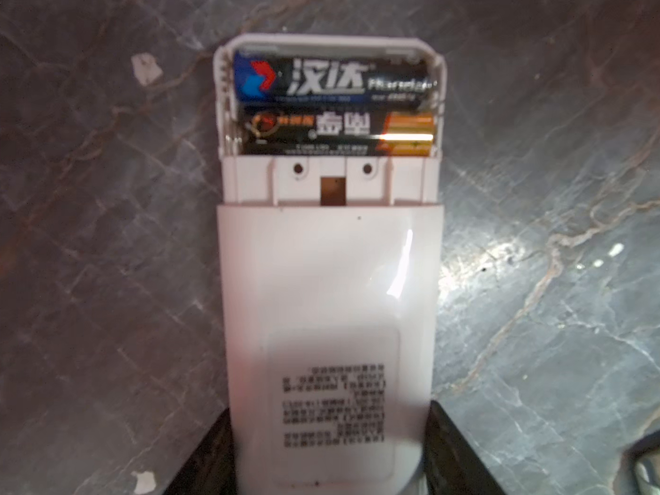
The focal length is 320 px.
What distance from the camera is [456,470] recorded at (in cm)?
7.0

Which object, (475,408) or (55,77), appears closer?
(55,77)

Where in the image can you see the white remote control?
(331, 278)

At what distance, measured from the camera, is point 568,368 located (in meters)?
0.099

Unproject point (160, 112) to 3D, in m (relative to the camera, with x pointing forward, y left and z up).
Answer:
(0.081, 0.044, 0.032)

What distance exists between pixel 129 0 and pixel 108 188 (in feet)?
0.142

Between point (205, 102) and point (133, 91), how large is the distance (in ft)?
0.060

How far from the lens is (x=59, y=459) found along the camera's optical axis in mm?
100

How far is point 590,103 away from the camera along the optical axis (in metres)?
0.084

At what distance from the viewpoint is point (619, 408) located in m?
0.103

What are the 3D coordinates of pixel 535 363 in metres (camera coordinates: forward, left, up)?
(0.099, -0.063, -0.033)

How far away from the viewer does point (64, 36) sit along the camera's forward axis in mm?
77

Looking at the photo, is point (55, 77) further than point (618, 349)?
No

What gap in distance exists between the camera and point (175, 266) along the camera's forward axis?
0.089 m

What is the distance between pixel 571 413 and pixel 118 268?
0.144 meters

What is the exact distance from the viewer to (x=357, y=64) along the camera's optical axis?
0.069 metres

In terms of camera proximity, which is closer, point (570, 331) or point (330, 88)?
point (330, 88)

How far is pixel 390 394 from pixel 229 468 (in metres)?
0.045
